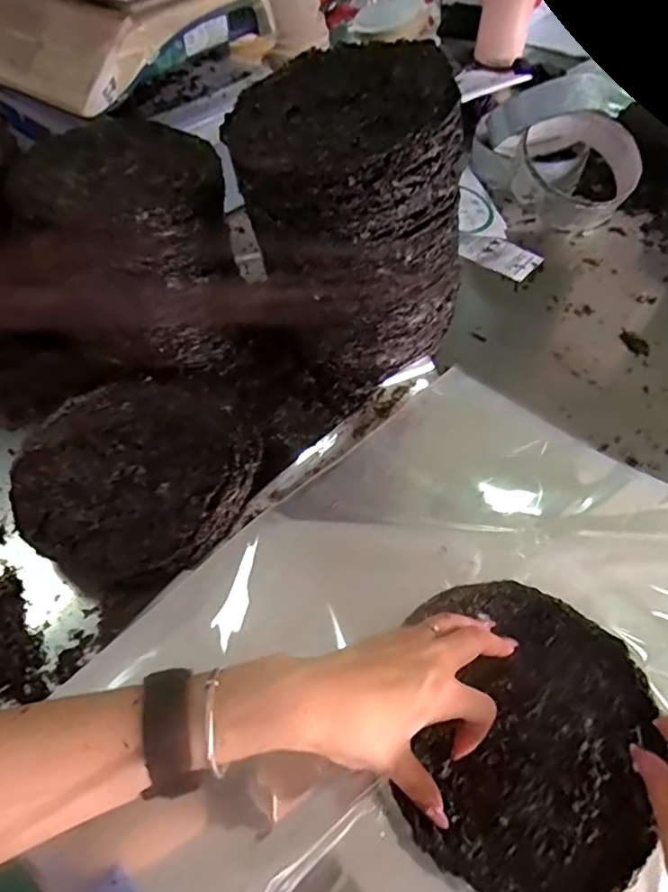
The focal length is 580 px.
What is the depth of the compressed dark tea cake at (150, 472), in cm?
55.6
